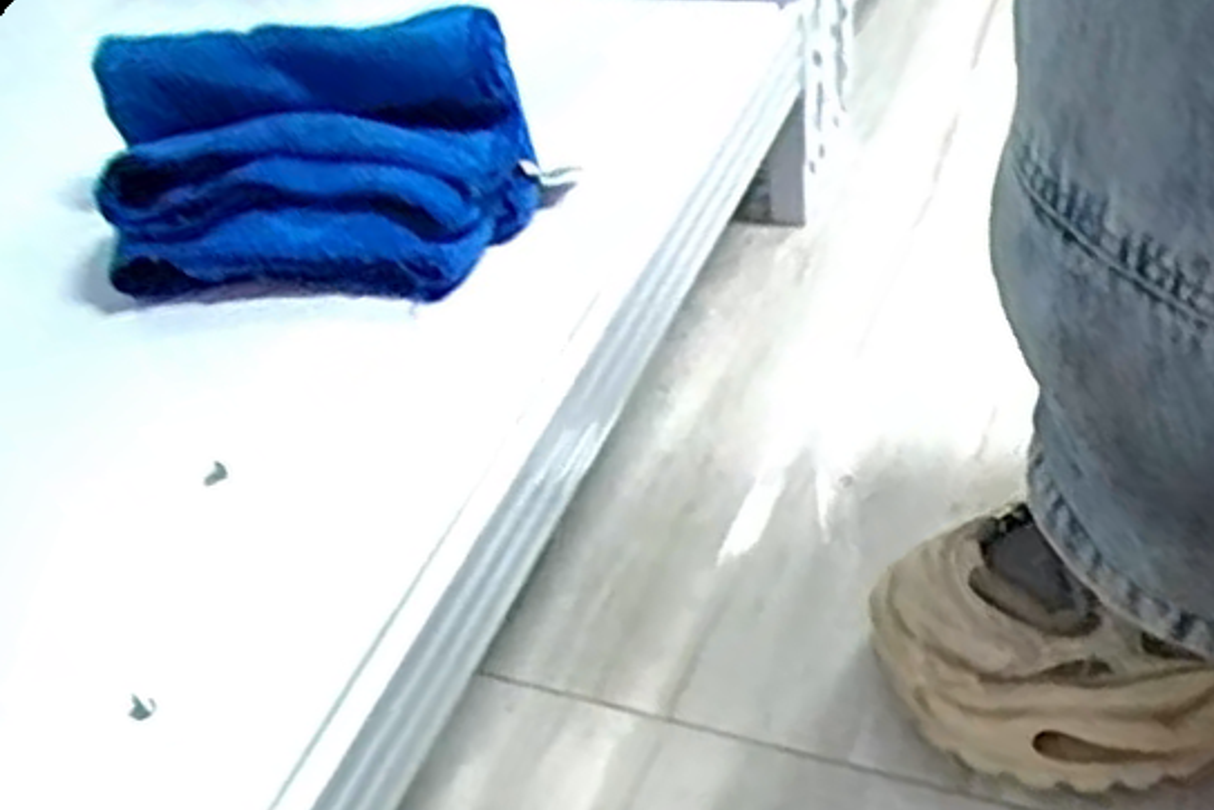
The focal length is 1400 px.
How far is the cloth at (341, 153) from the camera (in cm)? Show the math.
Edges: (93, 189), (534, 151)
True size: about 18.8 cm
Apparent size = sqrt((534 - 93)^2 + (189 - 151)^2) = 443 px
Distance from the camera = focal length * true size / apparent size = 1400 * 18.8 / 443 = 59.4 cm
